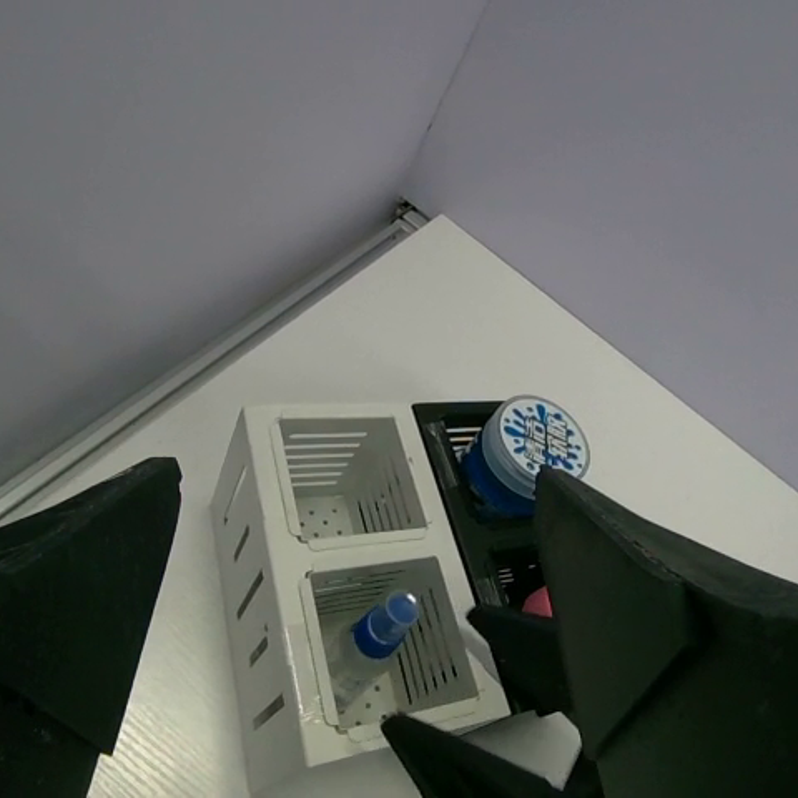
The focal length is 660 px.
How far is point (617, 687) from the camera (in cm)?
9.6
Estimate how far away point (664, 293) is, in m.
0.675
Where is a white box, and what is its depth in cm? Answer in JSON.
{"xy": [330, 516], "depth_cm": 46.6}
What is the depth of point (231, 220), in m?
0.492
